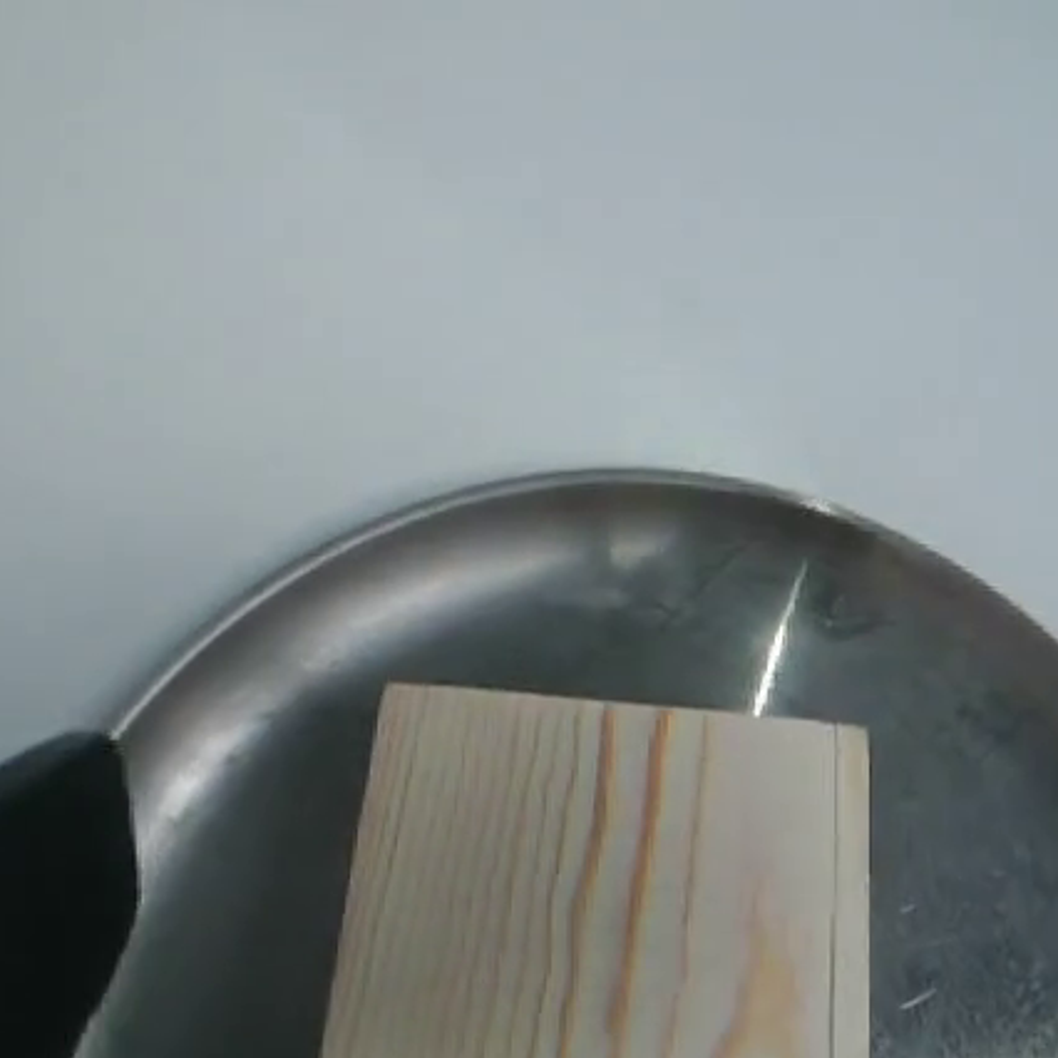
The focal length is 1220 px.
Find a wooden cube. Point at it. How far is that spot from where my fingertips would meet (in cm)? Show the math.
Where the fingertips would meet: at (634, 891), depth ≈ 12.0 cm
Wooden cube: at (612, 823), depth ≈ 18.3 cm
Forward = object depth - fingertip depth = 18.3 - 12.0 = 6.3 cm
Right of the fingertips ≈ -0.2 cm
Down from the fingertips ≈ 0.8 cm
Total distance = √(forward² + right² + down²) = √(6.3² + (-0.2)² + 0.8²) = 6.4 cm
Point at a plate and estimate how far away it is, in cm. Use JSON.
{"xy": [572, 537], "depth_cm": 29.0}
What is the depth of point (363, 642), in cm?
27.6
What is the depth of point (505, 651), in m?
0.28
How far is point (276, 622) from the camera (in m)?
0.27
